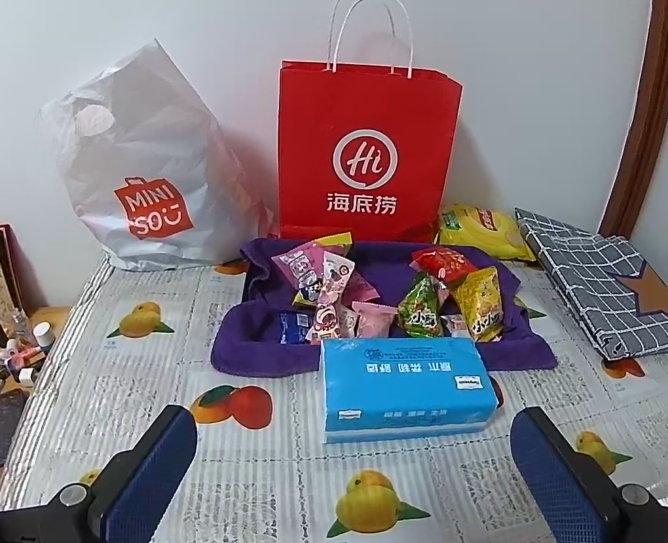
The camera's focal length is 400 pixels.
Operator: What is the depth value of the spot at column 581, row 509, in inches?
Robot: 2.4
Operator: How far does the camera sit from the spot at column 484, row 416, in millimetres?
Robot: 331
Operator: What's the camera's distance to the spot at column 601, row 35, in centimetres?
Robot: 51.9
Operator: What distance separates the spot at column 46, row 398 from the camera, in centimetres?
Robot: 34.5
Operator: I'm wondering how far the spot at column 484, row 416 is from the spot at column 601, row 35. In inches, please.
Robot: 27.3
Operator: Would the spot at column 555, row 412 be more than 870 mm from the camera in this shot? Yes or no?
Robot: No.
